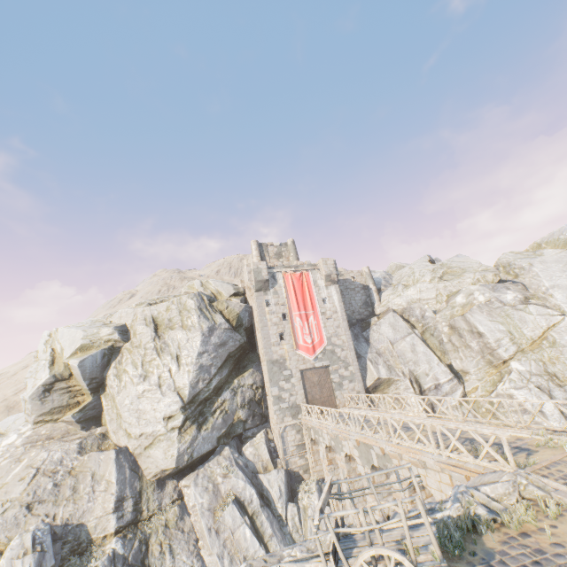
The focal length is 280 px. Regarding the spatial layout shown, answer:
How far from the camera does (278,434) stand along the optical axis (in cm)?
2344

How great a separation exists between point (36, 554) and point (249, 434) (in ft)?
45.7

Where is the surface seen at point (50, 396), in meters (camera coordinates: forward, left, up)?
(23.66, 19.48, -9.43)

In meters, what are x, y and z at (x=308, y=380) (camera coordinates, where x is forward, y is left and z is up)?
(26.06, -2.32, -8.92)

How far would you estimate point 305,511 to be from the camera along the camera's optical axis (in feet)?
67.6

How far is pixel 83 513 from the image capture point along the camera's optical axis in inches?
704

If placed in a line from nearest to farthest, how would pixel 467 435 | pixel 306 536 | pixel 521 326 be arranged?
pixel 467 435 < pixel 306 536 < pixel 521 326

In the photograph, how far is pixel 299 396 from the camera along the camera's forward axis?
2516 centimetres

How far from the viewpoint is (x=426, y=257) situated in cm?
3897

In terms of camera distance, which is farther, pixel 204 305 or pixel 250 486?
pixel 204 305

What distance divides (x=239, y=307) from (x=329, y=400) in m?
12.2

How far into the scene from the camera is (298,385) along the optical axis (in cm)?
2544

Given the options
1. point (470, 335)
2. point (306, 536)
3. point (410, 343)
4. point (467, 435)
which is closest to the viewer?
point (467, 435)

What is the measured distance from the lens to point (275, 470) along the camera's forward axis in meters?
21.9

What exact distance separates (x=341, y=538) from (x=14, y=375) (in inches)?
2769

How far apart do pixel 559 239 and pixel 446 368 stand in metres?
16.6

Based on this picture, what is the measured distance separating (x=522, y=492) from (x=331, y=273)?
2338 cm

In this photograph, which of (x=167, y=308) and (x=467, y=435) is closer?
(x=467, y=435)

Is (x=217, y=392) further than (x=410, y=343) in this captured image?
No

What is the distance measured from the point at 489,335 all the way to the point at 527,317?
3.20m

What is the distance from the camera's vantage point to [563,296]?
23297mm

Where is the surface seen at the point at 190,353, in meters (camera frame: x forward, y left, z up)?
(23.73, 7.82, -5.82)

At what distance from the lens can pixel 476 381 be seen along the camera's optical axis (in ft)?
82.8
